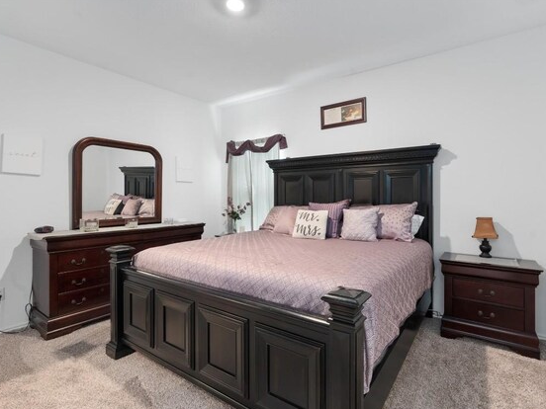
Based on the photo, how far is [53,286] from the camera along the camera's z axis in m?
2.70

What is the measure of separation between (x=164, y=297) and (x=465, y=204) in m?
2.80

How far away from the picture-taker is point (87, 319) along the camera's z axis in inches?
114

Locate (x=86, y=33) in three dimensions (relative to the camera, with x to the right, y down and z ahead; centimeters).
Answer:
(-167, -155, 273)

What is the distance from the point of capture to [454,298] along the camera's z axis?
97.5 inches

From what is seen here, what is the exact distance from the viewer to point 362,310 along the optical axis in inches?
50.3

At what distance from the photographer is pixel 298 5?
7.45 feet

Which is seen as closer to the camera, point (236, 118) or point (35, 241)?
point (35, 241)

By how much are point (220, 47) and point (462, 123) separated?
8.27ft

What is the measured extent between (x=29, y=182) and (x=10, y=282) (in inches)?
37.3

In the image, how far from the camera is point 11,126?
9.25 feet

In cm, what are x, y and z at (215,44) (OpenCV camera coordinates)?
(-56, -156, 289)

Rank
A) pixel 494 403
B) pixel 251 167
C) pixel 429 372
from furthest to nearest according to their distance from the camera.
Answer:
pixel 251 167
pixel 429 372
pixel 494 403

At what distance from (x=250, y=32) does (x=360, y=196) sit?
2003 millimetres

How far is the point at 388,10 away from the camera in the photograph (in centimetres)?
229

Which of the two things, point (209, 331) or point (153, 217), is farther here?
point (153, 217)

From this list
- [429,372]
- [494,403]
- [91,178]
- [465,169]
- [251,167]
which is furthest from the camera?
[251,167]

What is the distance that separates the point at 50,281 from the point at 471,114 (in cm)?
420

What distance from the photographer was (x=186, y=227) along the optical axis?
3814 millimetres

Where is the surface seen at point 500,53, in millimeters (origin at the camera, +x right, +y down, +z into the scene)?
(2124, -1403, 2640)

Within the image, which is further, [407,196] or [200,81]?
[200,81]

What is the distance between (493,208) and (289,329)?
2.45 m

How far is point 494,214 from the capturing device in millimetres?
2659
